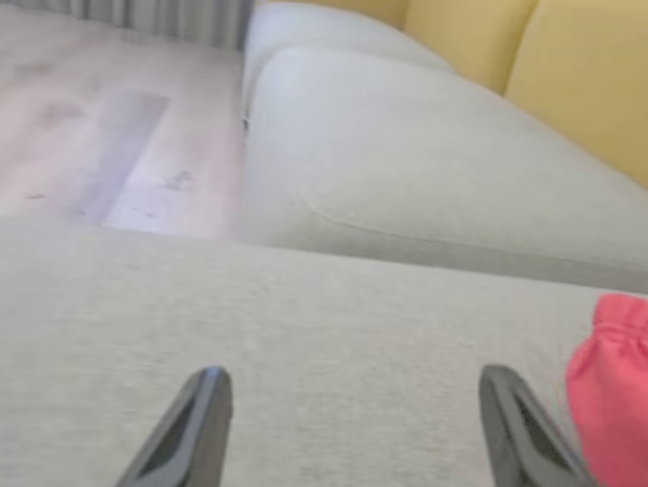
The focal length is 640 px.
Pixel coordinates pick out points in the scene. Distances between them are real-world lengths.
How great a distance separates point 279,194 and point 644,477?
1.743 feet

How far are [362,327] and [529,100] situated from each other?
1.324 metres

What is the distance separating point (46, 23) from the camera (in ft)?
10.481

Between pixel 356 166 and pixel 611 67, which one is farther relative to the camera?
pixel 611 67

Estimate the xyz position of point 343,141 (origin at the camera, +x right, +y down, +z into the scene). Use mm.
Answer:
(24, -120, 793)

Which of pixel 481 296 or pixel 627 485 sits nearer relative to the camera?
pixel 627 485

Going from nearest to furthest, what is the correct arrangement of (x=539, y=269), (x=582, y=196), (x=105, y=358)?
(x=105, y=358) < (x=539, y=269) < (x=582, y=196)

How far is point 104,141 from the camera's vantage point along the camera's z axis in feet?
5.781

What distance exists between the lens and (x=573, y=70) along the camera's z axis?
1.331 m

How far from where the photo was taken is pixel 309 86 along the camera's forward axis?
3.582ft

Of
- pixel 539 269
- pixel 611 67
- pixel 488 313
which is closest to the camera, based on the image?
pixel 488 313

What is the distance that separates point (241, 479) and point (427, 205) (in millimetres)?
469

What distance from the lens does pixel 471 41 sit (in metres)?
1.909

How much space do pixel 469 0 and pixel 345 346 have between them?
6.225 ft

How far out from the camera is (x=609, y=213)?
2.387 ft

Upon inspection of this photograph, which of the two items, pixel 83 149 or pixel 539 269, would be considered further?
pixel 83 149

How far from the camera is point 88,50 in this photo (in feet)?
9.137

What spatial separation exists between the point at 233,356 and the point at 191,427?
192 mm

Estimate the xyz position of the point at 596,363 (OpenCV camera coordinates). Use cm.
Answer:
(10.5, 4.6, 24.0)

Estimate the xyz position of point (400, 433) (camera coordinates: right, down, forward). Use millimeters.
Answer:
(30, 76, 249)

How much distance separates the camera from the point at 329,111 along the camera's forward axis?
3.055 ft

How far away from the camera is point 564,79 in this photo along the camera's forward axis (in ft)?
4.483

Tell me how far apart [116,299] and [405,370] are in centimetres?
14.1
